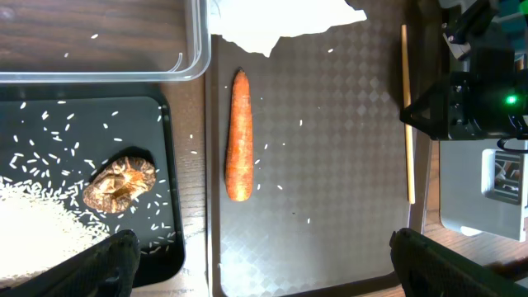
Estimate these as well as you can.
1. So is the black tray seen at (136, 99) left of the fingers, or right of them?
left
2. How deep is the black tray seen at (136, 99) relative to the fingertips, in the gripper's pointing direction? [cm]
18.5 centimeters
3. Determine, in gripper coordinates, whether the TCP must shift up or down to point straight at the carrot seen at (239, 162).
down
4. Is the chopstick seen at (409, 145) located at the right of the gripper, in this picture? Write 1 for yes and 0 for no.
1
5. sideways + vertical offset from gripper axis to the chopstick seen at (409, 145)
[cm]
right 19.7 centimeters; down 8.7 centimeters
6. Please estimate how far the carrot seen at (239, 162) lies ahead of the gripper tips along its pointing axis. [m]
0.174 meters
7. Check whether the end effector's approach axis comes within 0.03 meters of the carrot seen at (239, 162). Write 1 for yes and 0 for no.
0
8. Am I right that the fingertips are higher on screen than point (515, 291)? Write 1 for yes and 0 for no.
1
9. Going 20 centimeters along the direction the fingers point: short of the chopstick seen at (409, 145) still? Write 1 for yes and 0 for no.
1
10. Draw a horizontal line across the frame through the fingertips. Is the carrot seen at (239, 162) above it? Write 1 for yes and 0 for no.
1
